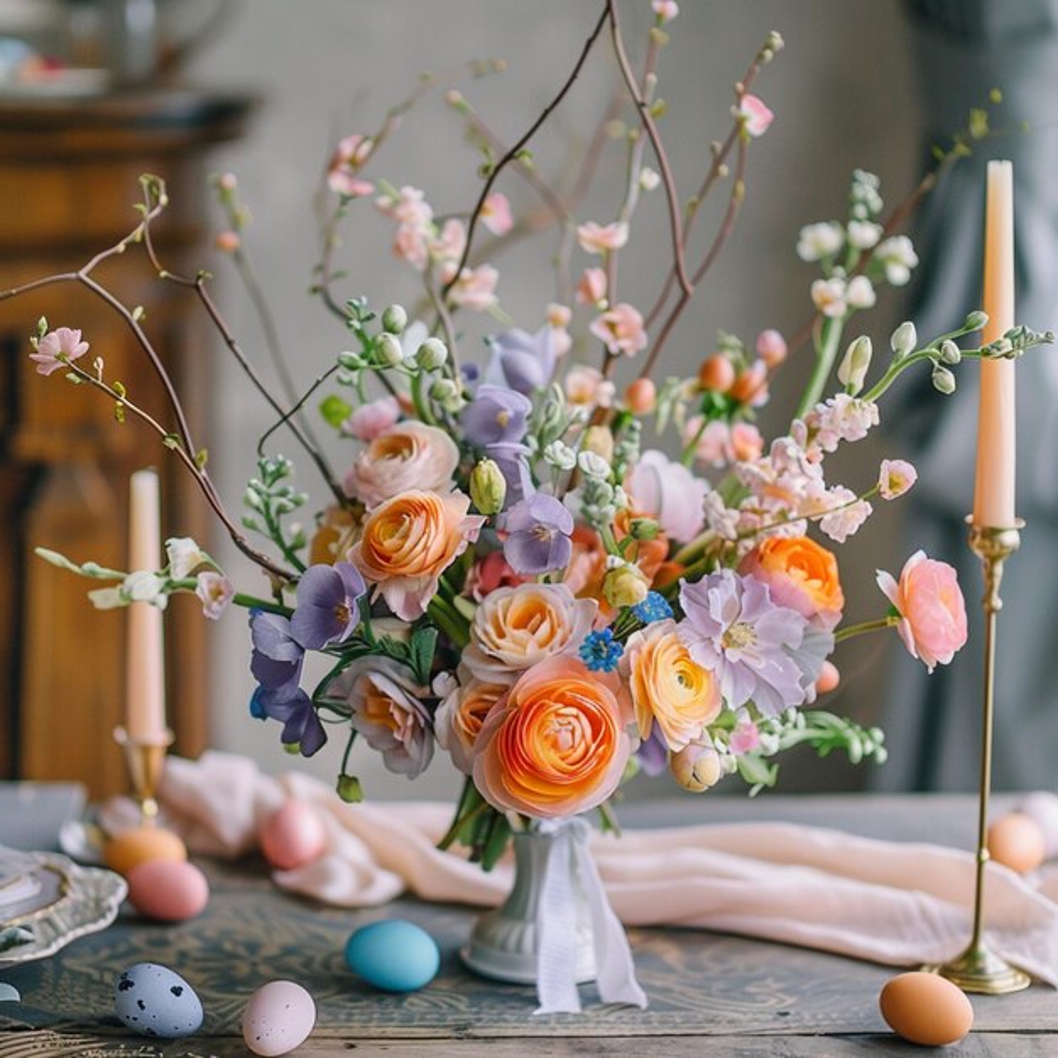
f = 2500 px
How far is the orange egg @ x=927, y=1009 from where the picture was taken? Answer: 138 cm.
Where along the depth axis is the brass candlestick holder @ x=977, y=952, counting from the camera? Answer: 148 cm.
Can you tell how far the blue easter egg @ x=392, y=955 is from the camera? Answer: 146 cm.
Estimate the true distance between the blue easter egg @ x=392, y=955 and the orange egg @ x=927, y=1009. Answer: 31 cm.
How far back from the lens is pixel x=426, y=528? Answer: 135 cm.
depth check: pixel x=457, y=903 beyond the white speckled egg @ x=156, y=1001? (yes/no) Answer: Yes.
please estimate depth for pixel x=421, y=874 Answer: 165 cm.
